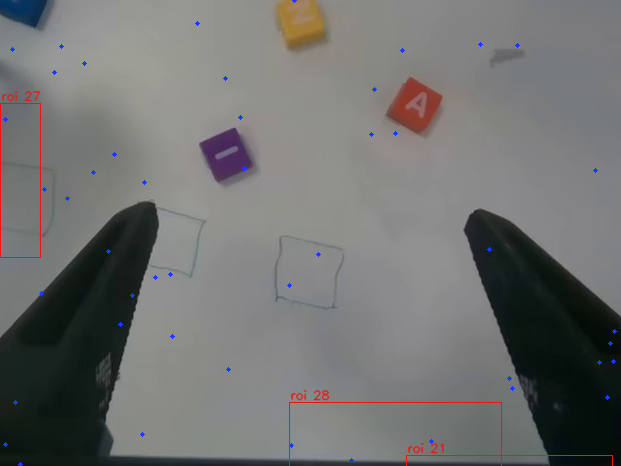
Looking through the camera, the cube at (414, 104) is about 12.6 inches away.
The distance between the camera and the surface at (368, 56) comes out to 13.1 inches.
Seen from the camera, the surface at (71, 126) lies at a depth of 11.9 inches.
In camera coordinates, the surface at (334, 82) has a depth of 13.0 inches.
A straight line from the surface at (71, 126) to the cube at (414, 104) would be 10.2 inches long.
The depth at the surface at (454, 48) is 13.5 inches.
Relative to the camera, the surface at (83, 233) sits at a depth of 11.9 inches.
